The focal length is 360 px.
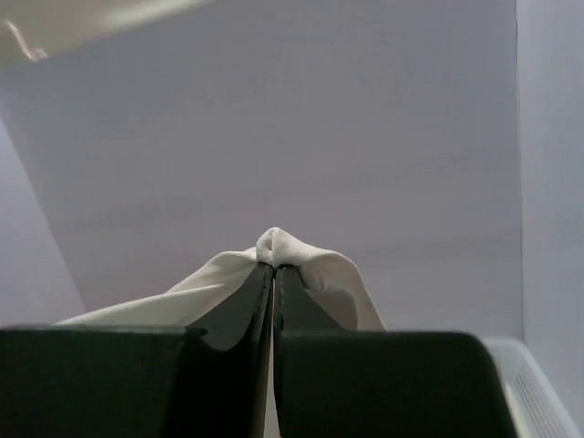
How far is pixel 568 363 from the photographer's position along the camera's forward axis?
0.604 m

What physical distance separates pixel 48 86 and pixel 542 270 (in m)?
1.165

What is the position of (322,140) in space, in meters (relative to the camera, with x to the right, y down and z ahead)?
(0.065, -0.169, 0.779)

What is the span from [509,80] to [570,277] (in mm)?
366

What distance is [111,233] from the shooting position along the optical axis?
98.3cm

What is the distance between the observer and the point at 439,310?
33.58 inches

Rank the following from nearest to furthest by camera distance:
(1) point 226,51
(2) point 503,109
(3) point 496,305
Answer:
(2) point 503,109, (1) point 226,51, (3) point 496,305

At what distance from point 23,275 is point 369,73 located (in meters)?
0.989

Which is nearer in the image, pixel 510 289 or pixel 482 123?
pixel 482 123

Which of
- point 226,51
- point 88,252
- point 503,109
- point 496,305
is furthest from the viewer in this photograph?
point 88,252

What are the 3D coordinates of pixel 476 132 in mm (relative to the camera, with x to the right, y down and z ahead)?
(364, -169, 707)

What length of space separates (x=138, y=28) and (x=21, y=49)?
0.323m

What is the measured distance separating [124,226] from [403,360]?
3.420 ft

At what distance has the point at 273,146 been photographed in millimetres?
807

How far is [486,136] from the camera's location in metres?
0.705

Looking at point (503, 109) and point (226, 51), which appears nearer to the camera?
point (503, 109)

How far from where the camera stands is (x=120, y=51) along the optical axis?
806 mm

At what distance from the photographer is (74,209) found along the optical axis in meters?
0.982

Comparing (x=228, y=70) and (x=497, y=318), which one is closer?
(x=228, y=70)

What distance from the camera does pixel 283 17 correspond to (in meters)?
0.714

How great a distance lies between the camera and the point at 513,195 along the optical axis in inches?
28.77

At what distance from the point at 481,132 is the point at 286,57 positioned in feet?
1.367

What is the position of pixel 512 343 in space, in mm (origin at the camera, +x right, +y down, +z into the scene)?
(508, 287, 816)
